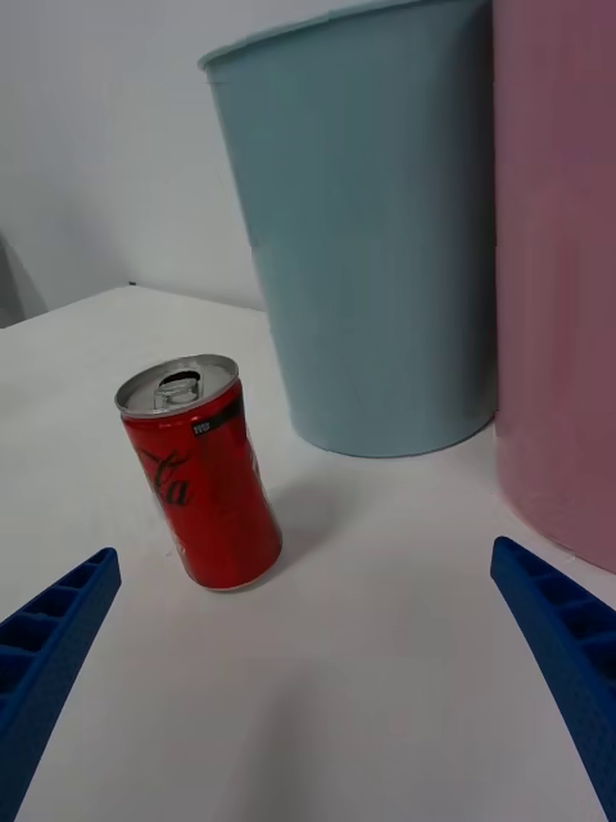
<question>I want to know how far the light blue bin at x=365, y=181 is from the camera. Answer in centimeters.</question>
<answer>Close to 22.6 centimeters.</answer>
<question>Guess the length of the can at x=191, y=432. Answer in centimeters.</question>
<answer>Roughly 10.9 centimeters at its longest.</answer>
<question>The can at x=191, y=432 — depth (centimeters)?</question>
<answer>It's roughly 19.4 centimeters from the lens.</answer>
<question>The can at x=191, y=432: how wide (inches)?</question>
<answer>roughly 1.8 inches</answer>
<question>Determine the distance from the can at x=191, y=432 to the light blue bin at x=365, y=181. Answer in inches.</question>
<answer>Somewhere around 5.3 inches.</answer>
